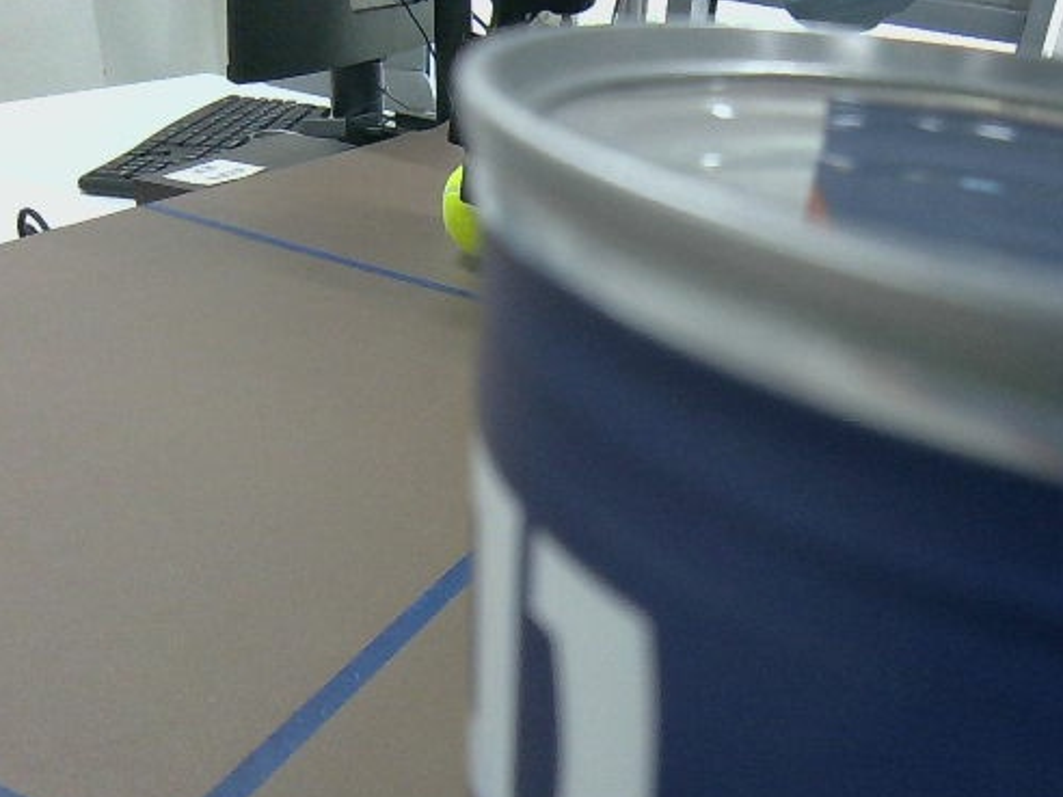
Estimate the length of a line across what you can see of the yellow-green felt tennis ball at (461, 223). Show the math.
Real span ≈ 4.9 cm
Opposite edges: (448, 177), (471, 256)
Apparent span = √((471 - 448)² + (256 - 177)²) = 82 px
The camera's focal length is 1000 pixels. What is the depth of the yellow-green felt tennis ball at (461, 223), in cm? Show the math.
Distance = focal length × real span / apparent span = 1000 × 4.9 / 82 = 59.8 cm
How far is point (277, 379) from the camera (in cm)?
48.3
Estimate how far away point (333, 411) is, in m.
0.462
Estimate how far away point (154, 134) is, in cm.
114.8
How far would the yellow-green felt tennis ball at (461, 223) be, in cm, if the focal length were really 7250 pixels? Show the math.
Distance = focal length × real span / apparent span = 7250 × 4.9 / 82 = 433.2 cm
